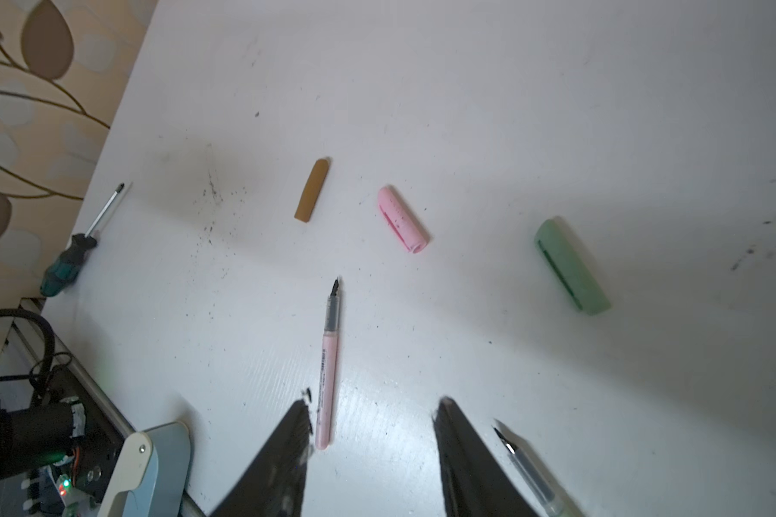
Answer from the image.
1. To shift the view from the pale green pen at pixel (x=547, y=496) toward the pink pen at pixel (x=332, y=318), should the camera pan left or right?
Left
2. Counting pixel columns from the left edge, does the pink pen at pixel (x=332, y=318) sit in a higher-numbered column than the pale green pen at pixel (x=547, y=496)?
No
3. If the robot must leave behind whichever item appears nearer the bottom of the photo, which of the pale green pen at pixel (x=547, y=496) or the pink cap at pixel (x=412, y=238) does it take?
The pink cap
